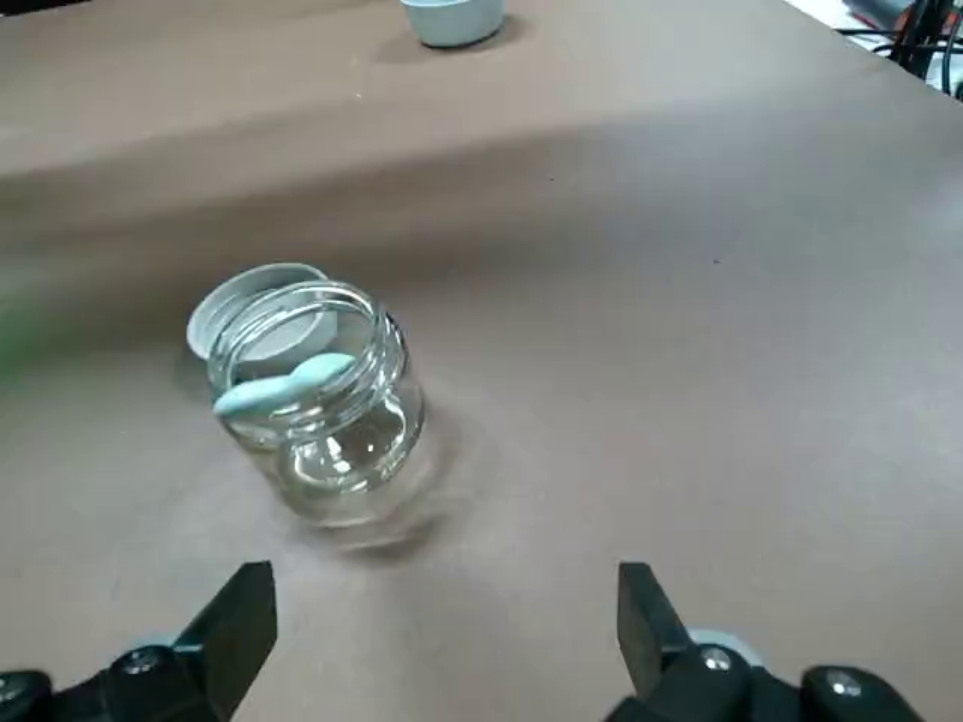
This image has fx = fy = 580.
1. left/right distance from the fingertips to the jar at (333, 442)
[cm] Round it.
left 6 centimeters
